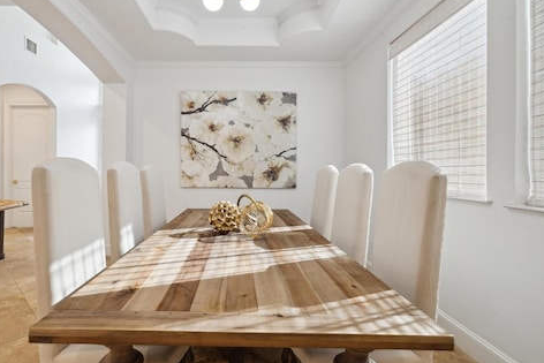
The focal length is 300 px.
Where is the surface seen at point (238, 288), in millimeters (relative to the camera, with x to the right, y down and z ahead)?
(-109, 322, 924)

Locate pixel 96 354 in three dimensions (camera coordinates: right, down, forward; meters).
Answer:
(-0.60, 0.58, 0.98)

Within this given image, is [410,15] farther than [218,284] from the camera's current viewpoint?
Yes

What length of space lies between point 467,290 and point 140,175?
2.28 metres

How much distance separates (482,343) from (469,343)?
11 cm

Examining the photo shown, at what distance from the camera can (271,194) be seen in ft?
13.3

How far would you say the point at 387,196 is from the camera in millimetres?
1423

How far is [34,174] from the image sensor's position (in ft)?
3.14

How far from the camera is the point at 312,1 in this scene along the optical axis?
3.09 m

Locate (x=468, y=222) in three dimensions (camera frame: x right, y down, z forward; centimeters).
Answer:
(122, 25, 209)

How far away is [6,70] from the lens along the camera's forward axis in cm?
369

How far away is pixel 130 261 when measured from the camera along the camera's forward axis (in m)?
1.14

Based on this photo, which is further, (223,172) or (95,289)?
(223,172)

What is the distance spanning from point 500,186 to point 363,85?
2.11m

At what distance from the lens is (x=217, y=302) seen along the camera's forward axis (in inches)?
32.4

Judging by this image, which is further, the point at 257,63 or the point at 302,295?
the point at 257,63

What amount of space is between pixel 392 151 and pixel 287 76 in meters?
1.76

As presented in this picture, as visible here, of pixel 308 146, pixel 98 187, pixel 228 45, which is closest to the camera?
pixel 98 187

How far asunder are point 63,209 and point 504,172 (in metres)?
2.18

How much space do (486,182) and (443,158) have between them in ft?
1.46

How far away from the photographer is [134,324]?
677 millimetres

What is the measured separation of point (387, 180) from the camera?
1.46 meters

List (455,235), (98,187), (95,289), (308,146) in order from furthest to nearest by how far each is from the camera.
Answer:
(308,146) > (455,235) > (98,187) > (95,289)
